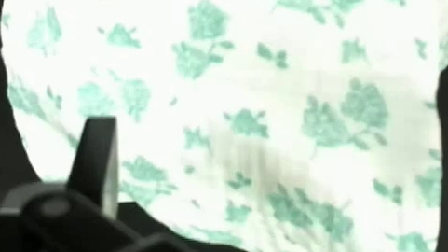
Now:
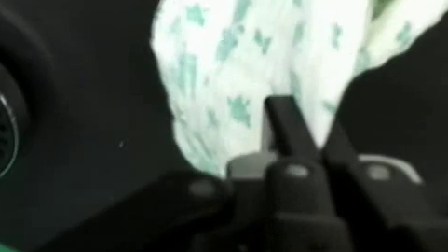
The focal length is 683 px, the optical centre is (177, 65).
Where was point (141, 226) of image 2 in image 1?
on the gripper
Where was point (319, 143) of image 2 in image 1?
on the gripper
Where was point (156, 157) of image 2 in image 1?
out of view
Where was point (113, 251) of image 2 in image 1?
on the gripper
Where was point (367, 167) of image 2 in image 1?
on the gripper
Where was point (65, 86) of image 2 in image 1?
out of view
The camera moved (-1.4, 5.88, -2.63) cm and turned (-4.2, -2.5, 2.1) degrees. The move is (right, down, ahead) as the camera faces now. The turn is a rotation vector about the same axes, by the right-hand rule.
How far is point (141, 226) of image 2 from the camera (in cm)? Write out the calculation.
Match in image 1: it moves with the camera, so can't triangulate
Depth by eye: about 10.8 cm
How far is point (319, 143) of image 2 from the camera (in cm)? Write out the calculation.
Match in image 1: it moves with the camera, so can't triangulate
Depth by eye: about 14.4 cm
